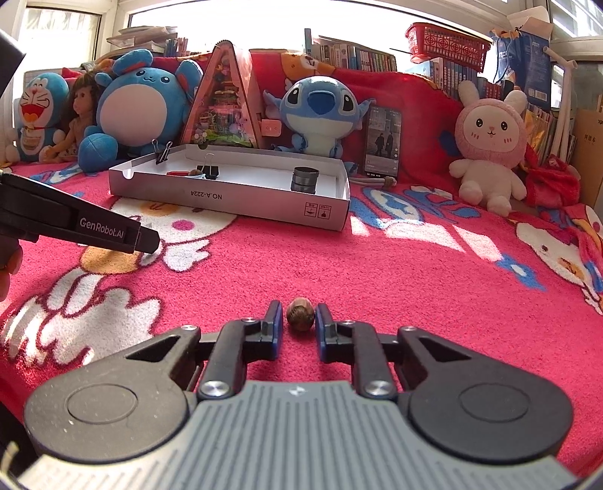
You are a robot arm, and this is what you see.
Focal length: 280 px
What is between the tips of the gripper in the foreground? A small, round brown object is between the gripper's tips.
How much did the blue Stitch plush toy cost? The photo can't show its price.
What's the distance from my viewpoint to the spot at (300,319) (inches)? 6.2
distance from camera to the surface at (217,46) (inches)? 16.1
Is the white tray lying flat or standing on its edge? The white tray is lying flat with its open side facing up.
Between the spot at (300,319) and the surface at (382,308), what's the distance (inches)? 2.6
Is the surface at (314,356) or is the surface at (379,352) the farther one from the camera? surface at (314,356)
